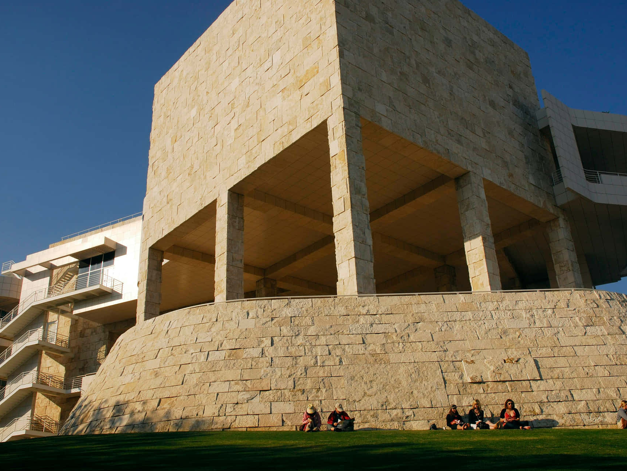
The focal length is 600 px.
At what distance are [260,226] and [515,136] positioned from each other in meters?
13.3

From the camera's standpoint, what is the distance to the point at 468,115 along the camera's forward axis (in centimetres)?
2634

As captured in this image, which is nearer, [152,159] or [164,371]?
[164,371]

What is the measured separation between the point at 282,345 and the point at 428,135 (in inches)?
474

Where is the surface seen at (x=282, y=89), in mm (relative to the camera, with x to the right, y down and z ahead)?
(-1260, -5890, 24173)

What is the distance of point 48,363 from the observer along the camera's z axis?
39.6 meters

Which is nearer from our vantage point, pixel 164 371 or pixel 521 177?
pixel 164 371

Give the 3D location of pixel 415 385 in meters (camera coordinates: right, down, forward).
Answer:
(2.53, 3.72, 14.80)

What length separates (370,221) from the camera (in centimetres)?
3031

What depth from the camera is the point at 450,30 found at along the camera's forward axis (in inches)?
1093

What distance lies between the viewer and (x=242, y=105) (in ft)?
86.3

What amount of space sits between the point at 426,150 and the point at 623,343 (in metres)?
10.4

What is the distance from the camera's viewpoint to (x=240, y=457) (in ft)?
30.0

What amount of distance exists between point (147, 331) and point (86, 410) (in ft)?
9.60

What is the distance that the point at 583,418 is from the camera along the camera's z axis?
571 inches

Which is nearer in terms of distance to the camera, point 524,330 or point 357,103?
point 524,330

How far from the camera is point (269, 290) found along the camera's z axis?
35815 mm

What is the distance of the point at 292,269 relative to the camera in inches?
1382

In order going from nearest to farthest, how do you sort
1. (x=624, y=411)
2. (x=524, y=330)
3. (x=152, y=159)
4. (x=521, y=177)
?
(x=624, y=411) → (x=524, y=330) → (x=521, y=177) → (x=152, y=159)

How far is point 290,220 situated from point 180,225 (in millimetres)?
5359

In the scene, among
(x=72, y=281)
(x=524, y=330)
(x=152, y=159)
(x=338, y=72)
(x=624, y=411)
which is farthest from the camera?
(x=72, y=281)

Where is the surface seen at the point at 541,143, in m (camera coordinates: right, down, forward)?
(11.70, -4.73, 30.44)

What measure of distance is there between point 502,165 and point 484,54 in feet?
20.7
